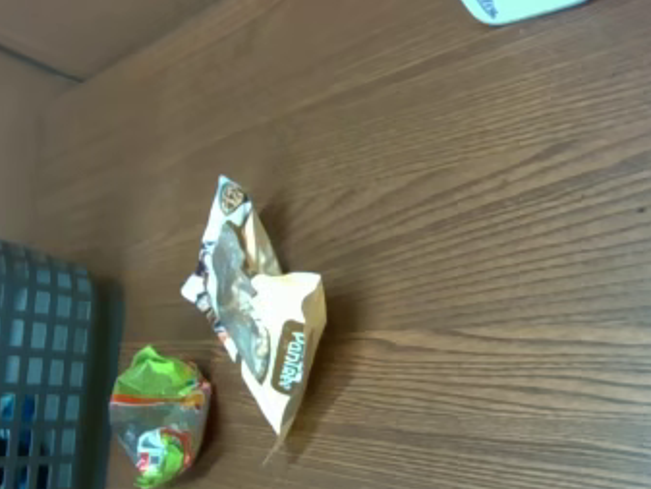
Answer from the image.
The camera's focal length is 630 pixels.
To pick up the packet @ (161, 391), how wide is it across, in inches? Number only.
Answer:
3.7
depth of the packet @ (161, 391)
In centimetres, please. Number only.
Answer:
58.0
